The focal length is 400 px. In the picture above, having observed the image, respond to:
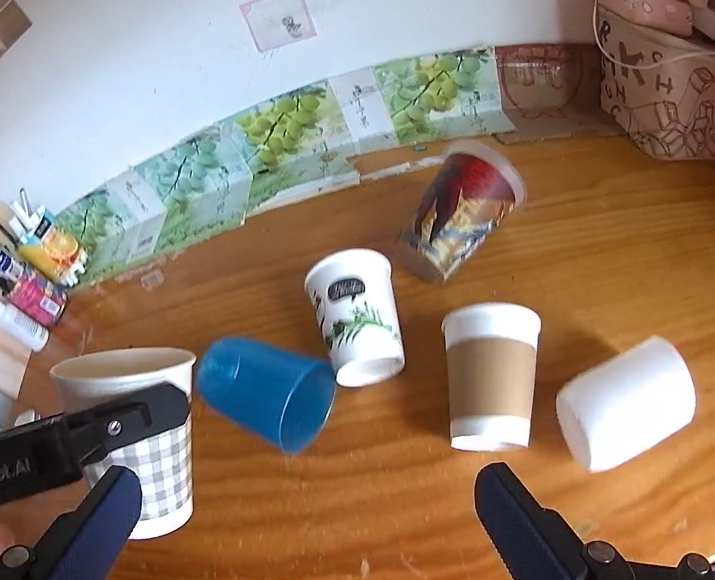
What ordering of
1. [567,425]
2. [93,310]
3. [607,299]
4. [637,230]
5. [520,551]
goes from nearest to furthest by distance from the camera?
[520,551], [567,425], [607,299], [637,230], [93,310]

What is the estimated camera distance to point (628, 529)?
18.7 cm

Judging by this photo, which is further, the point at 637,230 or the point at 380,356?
the point at 637,230

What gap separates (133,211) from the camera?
1.865ft

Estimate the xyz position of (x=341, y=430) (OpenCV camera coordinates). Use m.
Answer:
(-0.011, 0.106, 0.290)

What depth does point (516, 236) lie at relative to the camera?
1.179 ft

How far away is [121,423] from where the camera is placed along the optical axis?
0.12 meters

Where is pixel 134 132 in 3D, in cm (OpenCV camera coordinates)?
(-29.7, -23.2, 46.7)

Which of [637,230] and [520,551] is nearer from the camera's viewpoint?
[520,551]

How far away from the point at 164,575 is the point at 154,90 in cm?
54.5

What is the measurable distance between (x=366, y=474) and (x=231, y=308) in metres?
0.23

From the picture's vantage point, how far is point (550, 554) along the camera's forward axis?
6.4 cm

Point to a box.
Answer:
(675, 94)

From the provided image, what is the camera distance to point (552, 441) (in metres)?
0.24

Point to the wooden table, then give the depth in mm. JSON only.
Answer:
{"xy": [628, 256], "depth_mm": 313}

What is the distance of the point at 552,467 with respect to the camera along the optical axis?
231 millimetres

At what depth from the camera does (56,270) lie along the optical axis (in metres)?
0.51

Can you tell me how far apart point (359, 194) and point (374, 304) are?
8.24 inches

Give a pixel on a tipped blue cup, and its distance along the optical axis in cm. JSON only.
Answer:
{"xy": [268, 393], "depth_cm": 26.0}

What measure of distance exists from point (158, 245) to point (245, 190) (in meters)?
0.15
